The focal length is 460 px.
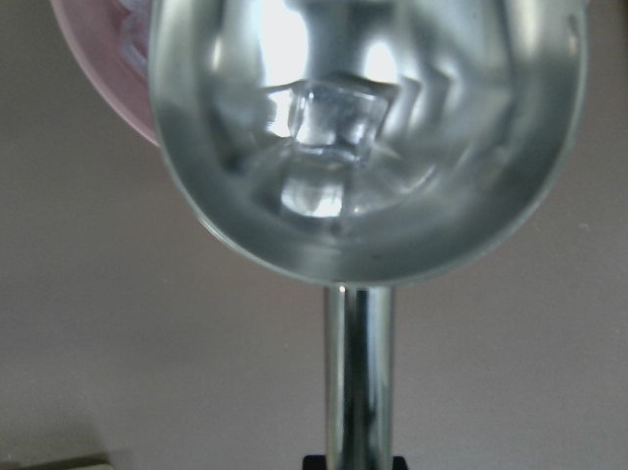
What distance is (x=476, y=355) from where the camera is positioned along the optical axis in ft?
0.84

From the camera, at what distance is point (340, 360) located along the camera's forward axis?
3.92 inches

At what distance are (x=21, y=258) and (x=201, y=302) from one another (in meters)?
0.10

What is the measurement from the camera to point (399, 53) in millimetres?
109

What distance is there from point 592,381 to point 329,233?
0.762 ft

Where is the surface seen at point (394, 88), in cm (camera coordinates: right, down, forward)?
(1.9, -3.5, 10.9)

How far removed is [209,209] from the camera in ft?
0.35

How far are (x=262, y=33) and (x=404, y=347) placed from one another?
196 millimetres

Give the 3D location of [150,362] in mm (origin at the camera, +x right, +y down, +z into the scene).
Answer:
(-92, 71, 256)

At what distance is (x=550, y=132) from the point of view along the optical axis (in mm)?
109

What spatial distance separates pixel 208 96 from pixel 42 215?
0.630 ft

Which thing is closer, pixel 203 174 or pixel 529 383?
pixel 203 174

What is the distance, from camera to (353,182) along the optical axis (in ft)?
0.36

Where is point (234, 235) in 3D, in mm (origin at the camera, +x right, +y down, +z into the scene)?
(-18, 0, 105)

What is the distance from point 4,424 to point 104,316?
0.08 m

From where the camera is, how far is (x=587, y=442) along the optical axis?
0.26 meters

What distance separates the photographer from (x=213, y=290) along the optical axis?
0.26 m

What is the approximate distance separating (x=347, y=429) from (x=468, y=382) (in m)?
0.18

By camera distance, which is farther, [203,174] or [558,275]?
[558,275]

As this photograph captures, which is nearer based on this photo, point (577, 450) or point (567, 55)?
point (567, 55)

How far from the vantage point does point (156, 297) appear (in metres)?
0.26
